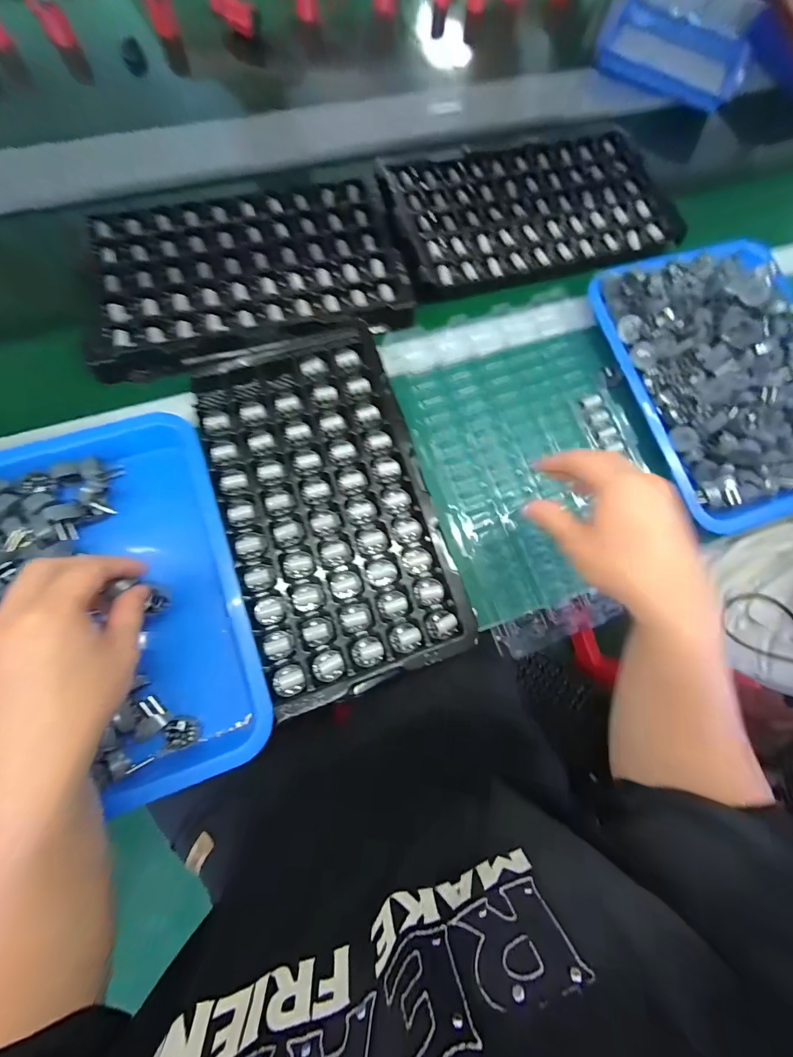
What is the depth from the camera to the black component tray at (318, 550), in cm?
38.5
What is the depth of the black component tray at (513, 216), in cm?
49.4
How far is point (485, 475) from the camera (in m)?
0.406
